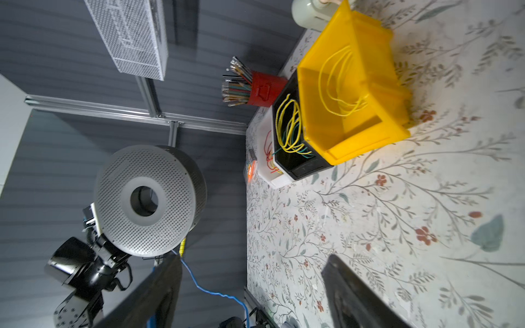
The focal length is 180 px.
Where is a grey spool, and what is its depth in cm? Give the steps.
Position in the image: (146, 229)
Edge pixels: (148, 256), (152, 146)
Apparent size = sqrt((152 - 148)^2 + (256 - 146)^2) = 110 px
Real size: about 19.5 cm
Depth = focal length * real size / apparent size = 180 * 19.5 / 110 = 31.9 cm
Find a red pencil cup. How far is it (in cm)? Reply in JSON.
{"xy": [268, 84], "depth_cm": 52.4}
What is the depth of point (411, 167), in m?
0.222
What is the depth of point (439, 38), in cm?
20.4
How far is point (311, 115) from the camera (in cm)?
31.1
